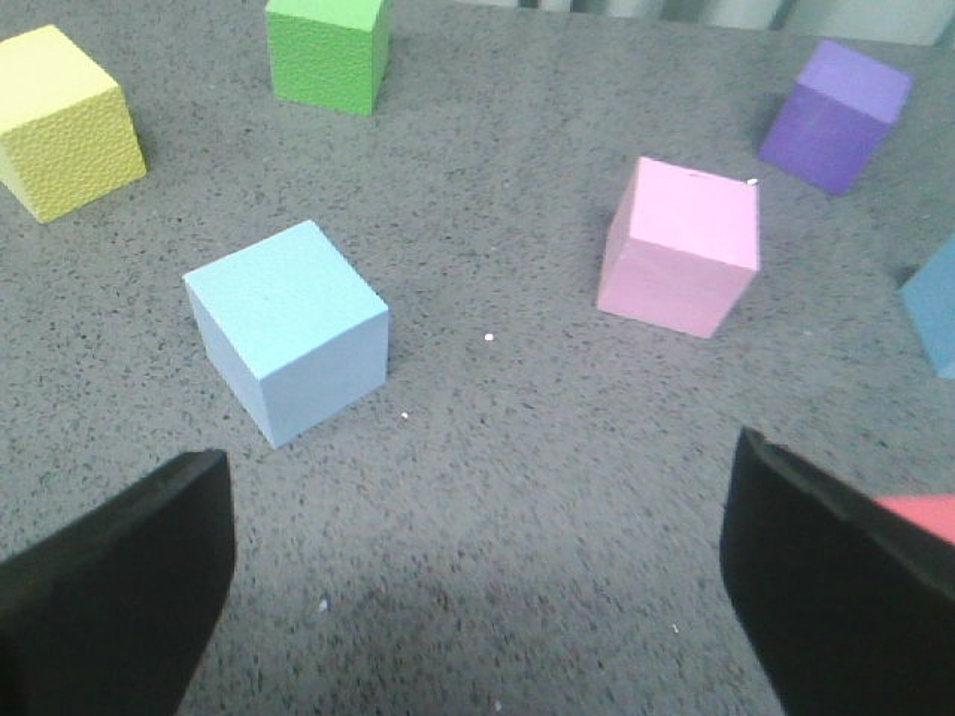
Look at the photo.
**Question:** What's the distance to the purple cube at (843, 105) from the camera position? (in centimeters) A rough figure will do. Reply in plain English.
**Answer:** Along the camera's viewing axis, the purple cube at (843, 105) is 43 centimeters out.

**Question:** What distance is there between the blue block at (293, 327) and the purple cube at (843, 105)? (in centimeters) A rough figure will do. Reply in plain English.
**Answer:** The distance of the blue block at (293, 327) from the purple cube at (843, 105) is about 35 centimeters.

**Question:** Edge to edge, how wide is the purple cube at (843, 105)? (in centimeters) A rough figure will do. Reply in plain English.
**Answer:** For the purple cube at (843, 105), the width is 6 centimeters.

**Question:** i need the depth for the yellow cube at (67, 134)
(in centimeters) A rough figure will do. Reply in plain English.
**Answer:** The distance between the lens and the yellow cube at (67, 134) is 35 centimeters.

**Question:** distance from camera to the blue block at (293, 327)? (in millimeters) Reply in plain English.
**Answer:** The camera sees the blue block at (293, 327) at a depth of 289 millimeters.

